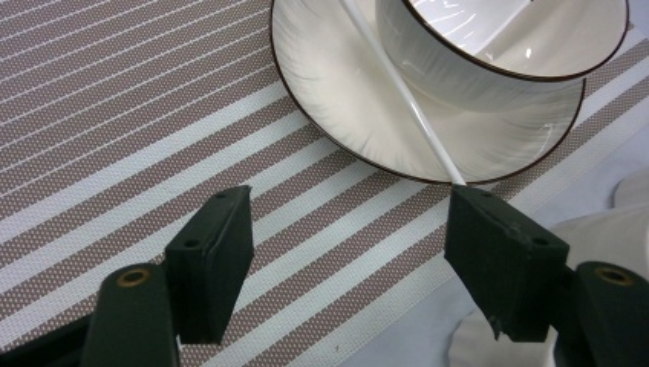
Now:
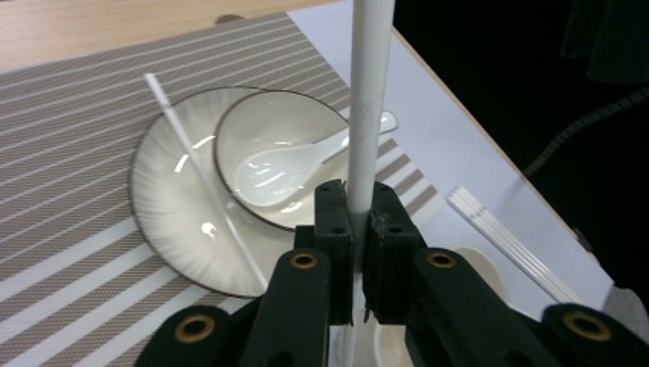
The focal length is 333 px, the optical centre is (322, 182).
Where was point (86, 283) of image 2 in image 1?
[230, 156]
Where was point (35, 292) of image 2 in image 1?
[183, 161]
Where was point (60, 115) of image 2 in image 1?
out of view
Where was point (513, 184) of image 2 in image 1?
out of view
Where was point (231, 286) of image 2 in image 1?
[398, 167]
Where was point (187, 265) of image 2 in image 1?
[342, 138]
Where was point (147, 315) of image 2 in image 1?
[296, 197]
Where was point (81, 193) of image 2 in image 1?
[217, 59]
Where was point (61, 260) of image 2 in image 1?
[204, 130]
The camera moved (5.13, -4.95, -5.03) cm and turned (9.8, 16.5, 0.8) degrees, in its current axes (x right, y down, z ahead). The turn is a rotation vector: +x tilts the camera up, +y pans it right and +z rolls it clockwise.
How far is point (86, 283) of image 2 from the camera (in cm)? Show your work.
In image 1: (230, 156)
Lens distortion: small
Corrected for the turn = (230, 156) rotated by (-9.8, -16.5, -0.8) degrees = (114, 216)
Parallax in y = 216 − 283 = -67 px
Pixels from centre = 216 − 182 = 34 px
Depth = (focal length × move down − pixels from centre × move ahead) ÷ parallax = (333 × (-4.95) − 34 × (-5.03)) ÷ (-67) = (-1648.35 − (-171.02)) ÷ (-67) = -1477.33 ÷ (-67) = 22.0 cm
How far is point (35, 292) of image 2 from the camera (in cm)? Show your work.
In image 1: (183, 161)
Lens distortion: small
Corrected for the turn = (183, 161) rotated by (-9.8, -16.5, -0.8) degrees = (50, 223)
Parallax in y = 223 − 292 = -69 px
Pixels from centre = 223 − 182 = 41 px
Depth = (focal length × move down − pixels from centre × move ahead) ÷ parallax = (333 × (-4.95) − 41 × (-5.03)) ÷ (-69) = (-1648.35 − (-206.23)) ÷ (-69) = -1442.12 ÷ (-69) = 20.9 cm
